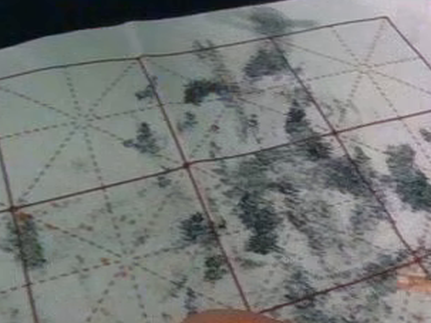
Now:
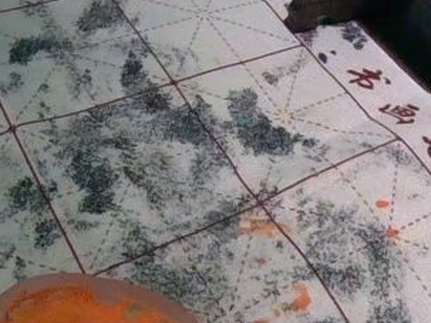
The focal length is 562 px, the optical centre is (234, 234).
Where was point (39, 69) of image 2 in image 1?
[210, 110]
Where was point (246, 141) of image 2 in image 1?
[404, 197]
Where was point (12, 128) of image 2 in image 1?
[186, 165]
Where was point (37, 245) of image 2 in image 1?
[206, 278]
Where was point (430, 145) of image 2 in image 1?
out of view
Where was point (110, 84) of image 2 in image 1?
[275, 130]
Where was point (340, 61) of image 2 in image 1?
out of view
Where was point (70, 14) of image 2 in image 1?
[238, 60]
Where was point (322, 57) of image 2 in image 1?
out of view
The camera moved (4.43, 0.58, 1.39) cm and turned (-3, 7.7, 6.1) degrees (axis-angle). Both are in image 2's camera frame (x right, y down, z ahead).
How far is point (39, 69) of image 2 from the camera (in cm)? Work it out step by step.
Match in image 1: (210, 110)
Lens distortion: small
Without the rotation = (210, 110) rotated by (3, -7.7, -6.1) degrees = (118, 84)
Parallax in x = 118 - 39 = 79 px
Pixels from centre = 118 - 234 = -116 px
Depth = (focal length * move right - pixels from centre * move ahead) / parallax = (562 * 4.43 - (-116) * 1.39) / 79 = (2489.66 - (-161.24)) / 79 = 2650.9 / 79 = 33.6 cm
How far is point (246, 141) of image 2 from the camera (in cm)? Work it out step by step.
Match in image 1: (404, 197)
Lens distortion: small
Without the rotation = (404, 197) rotated by (3, -7.7, -6.1) degrees = (319, 155)
Parallax in x = 319 - 246 = 73 px
Pixels from centre = 319 - 234 = 85 px
Depth = (focal length * move right - pixels from centre * move ahead) / parallax = (562 * 4.43 - 85 * 1.39) / 73 = (2489.66 - 118.15) / 73 = 2371.51 / 73 = 32.5 cm
